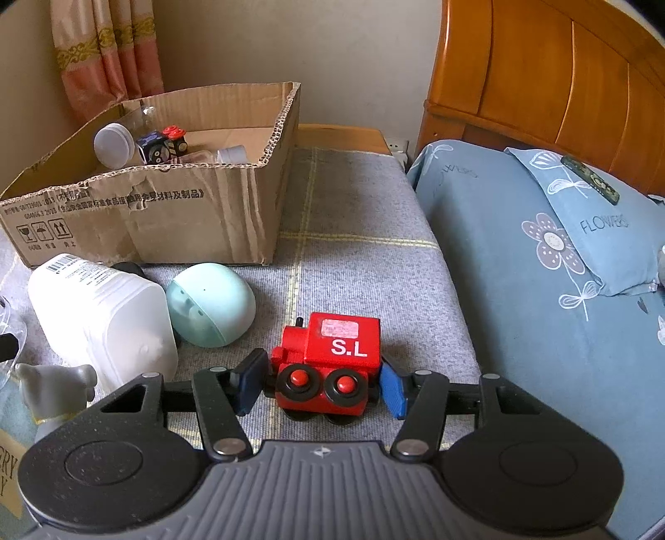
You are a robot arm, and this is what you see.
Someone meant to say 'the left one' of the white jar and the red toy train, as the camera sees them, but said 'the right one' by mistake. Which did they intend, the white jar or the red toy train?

the white jar

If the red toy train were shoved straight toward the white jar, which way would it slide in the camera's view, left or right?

left

